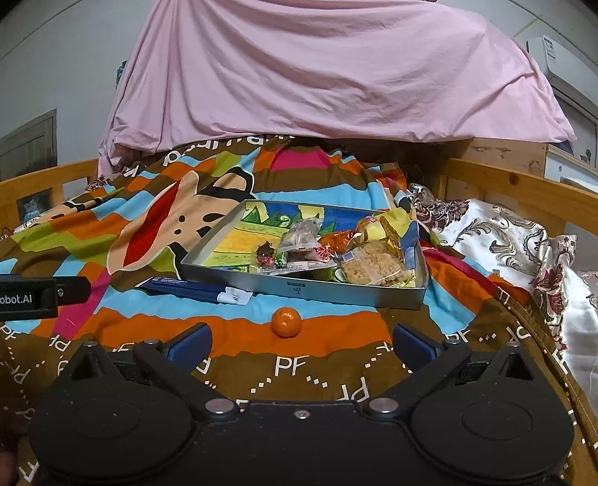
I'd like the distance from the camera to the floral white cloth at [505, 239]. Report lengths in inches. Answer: 13.9 in
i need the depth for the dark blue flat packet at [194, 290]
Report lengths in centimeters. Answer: 36.9 cm
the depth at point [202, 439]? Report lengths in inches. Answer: 1.7 in
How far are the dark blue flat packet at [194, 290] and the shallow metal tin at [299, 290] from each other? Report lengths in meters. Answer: 0.146 m
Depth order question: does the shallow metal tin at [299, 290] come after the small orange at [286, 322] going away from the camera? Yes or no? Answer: yes
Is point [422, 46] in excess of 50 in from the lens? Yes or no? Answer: no
